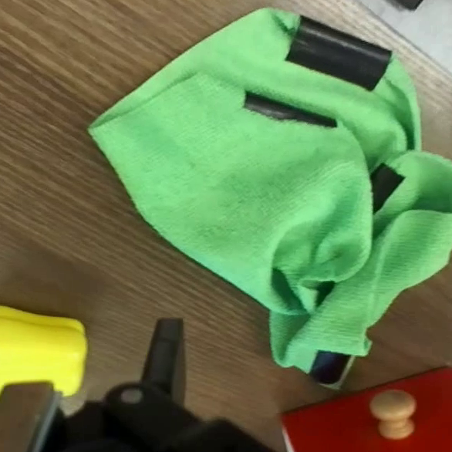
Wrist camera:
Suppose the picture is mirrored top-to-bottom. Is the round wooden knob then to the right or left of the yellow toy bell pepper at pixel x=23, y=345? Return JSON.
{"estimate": "right"}
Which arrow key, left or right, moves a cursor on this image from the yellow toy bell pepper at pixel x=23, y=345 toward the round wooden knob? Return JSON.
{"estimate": "right"}
